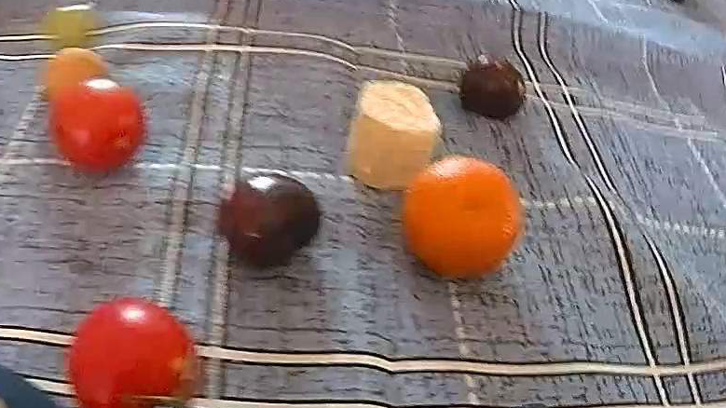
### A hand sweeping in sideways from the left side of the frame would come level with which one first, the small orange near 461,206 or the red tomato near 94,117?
the red tomato

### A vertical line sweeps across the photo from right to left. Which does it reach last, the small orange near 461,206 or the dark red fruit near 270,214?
the dark red fruit

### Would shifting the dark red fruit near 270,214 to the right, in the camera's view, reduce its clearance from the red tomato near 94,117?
no

